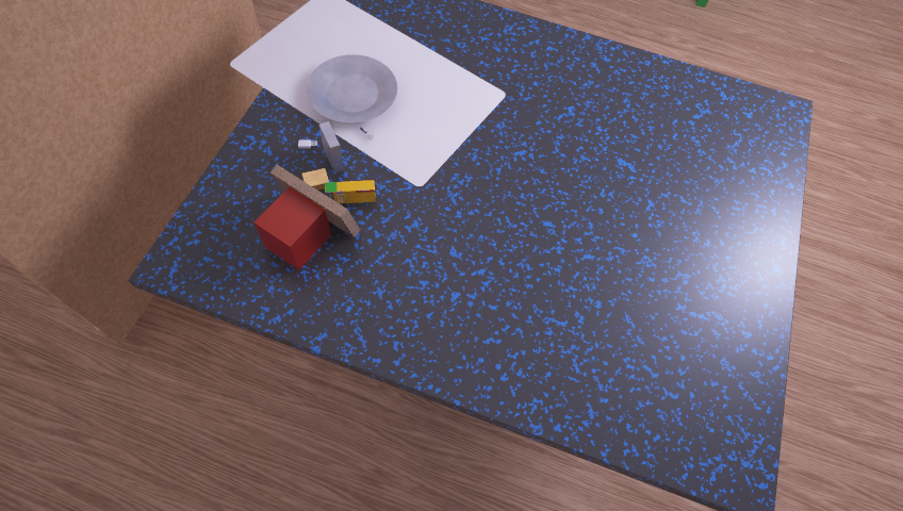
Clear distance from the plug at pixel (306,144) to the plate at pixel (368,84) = 5.1 centimetres
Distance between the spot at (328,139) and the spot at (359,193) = 11.1 centimetres
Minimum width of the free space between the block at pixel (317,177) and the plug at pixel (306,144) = 6.5 centimetres
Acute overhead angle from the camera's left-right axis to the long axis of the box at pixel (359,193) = 6 degrees
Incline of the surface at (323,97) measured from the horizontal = 21 degrees
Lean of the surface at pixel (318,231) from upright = 0 degrees
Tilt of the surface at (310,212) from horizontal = 0 degrees
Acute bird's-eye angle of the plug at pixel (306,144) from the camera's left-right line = 5 degrees
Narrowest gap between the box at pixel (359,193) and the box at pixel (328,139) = 4.8 centimetres
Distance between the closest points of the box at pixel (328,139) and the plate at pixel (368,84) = 4.9 centimetres
